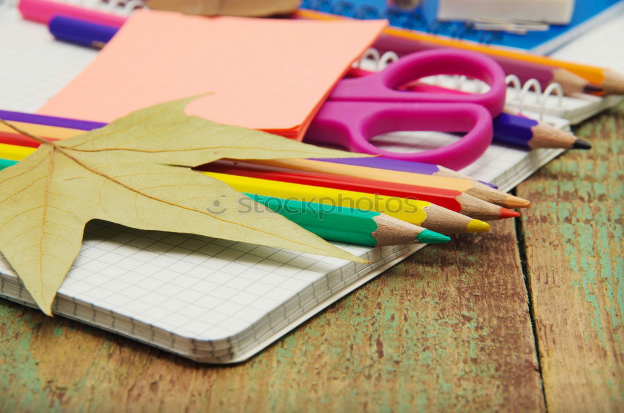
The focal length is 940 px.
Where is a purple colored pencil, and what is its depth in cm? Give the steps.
Pixel: (404, 167)
Edges: (314, 160), (497, 187)
Size in the image = sqrt((497 - 314)**2 + (187 - 160)**2) = 185 px
True size ~ 5.4 cm
Distance = focal length * true size / size in the image = 940 * 5.4 / 185 = 27.4 cm
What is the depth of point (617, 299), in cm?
25.1
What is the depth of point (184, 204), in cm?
25.2
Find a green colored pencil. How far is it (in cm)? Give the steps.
Pixel: (349, 223)
Edges: (246, 193), (448, 240)
Size in the image = sqrt((448 - 246)**2 + (240 - 193)**2) = 207 px
True size ~ 5.6 cm
Distance = focal length * true size / size in the image = 940 * 5.6 / 207 = 25.4 cm
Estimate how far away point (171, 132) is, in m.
0.278
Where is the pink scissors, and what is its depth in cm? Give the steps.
Pixel: (413, 109)
Edges: (310, 124), (503, 96)
Size in the image = sqrt((503 - 310)**2 + (124 - 96)**2) = 195 px
True size ~ 6.4 cm
Distance = focal length * true size / size in the image = 940 * 6.4 / 195 = 30.9 cm
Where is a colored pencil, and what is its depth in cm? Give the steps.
Pixel: (367, 187)
Edges: (198, 167), (517, 214)
Size in the image = sqrt((517 - 198)**2 + (214 - 167)**2) = 322 px
True size ~ 9.0 cm
Distance = focal length * true size / size in the image = 940 * 9.0 / 322 = 26.3 cm
